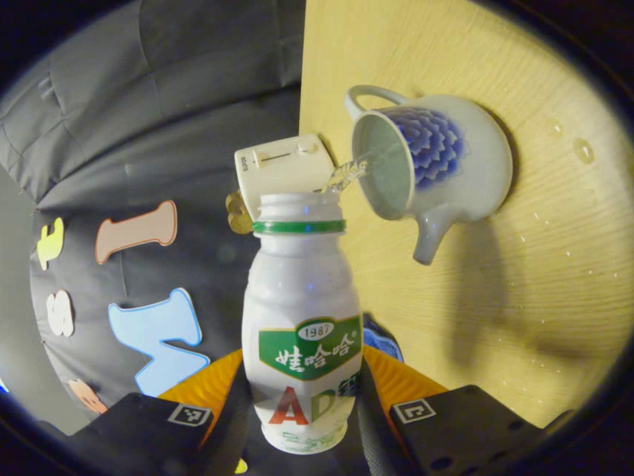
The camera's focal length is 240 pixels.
Query: Which is nearer to us in this shot, the toaster at [285, 168] or the teapot at [437, 161]?
Result: the teapot
Query: How far is the toaster at [285, 168] from the teapot at [437, 161]? Round it.
Result: 29 cm
Query: depth of the spot at pixel [210, 348]
Round it.
Result: 46 cm
Query: I'm checking: the spot at pixel [166, 176] further than 20 cm from the camera?
Result: yes
Query: In this picture, how far from the camera is the spot at pixel [441, 274]? Round it.
Result: 20 cm
